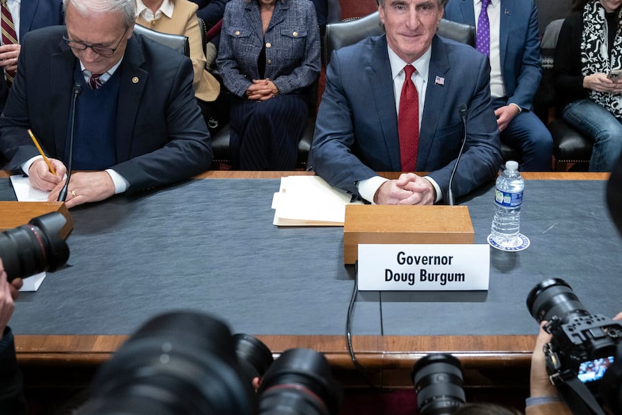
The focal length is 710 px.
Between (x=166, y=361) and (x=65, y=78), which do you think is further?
(x=65, y=78)

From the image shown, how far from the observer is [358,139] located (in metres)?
2.41

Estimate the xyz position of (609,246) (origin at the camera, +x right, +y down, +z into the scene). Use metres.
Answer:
(0.75, 0.10, 1.73)

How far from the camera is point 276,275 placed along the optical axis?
169cm

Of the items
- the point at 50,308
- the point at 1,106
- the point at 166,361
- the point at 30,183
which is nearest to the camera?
the point at 166,361

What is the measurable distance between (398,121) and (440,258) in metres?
0.90

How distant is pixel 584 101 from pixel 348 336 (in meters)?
2.32

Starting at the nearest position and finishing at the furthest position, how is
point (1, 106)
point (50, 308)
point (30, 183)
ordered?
point (50, 308), point (30, 183), point (1, 106)

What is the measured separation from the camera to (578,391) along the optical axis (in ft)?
3.99

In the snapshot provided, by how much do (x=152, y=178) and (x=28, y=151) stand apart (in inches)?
16.0

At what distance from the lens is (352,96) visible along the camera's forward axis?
237cm

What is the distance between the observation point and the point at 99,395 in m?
0.70

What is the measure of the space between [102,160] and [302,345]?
1.24 meters

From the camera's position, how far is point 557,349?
1.21 meters

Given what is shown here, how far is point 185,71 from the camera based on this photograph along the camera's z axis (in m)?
2.40

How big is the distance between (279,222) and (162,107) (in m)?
0.68

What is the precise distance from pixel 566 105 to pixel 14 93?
7.85ft

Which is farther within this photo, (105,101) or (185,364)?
(105,101)

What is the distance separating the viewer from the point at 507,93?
3.34m

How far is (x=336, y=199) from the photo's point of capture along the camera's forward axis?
2038mm

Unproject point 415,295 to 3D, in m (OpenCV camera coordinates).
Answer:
(0.24, 0.20, 1.61)

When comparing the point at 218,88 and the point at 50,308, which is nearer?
the point at 50,308

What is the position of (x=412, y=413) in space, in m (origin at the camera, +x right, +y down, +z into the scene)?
(0.23, 0.46, 1.57)
